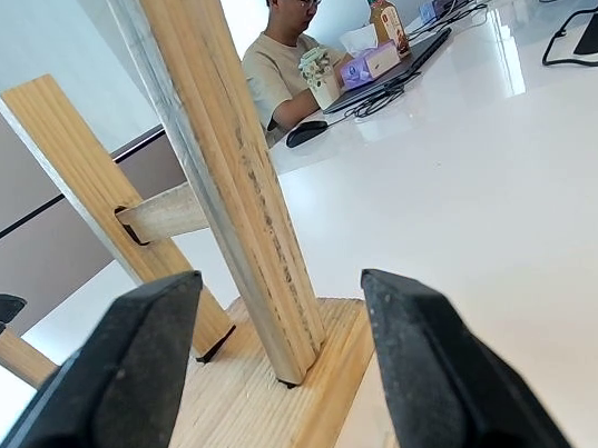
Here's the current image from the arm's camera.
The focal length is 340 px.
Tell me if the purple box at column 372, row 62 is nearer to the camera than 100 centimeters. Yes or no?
yes
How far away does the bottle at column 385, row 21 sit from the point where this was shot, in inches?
approx. 34.5 inches
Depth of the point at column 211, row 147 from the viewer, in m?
approx. 0.129 meters
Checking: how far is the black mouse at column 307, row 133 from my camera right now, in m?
approx. 0.818 meters
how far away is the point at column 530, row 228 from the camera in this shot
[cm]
approx. 21.5 centimeters
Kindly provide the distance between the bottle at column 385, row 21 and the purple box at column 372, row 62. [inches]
approx. 4.1 inches
